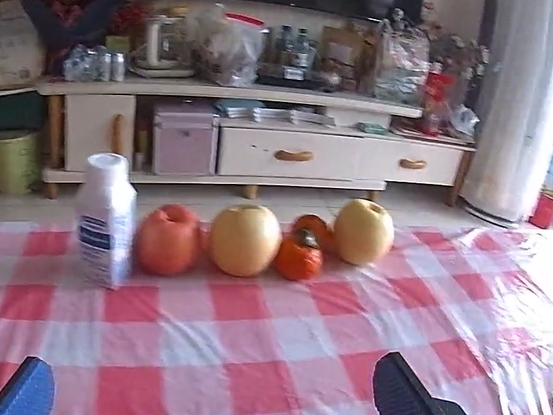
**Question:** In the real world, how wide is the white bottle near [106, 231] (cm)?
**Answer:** 5.9 cm

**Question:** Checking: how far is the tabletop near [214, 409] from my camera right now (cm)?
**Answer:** 32.1 cm

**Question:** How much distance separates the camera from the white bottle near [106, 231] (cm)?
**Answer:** 39.9 cm

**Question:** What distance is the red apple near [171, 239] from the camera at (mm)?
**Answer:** 436 mm

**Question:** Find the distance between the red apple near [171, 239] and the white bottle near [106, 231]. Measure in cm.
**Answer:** 7.1 cm

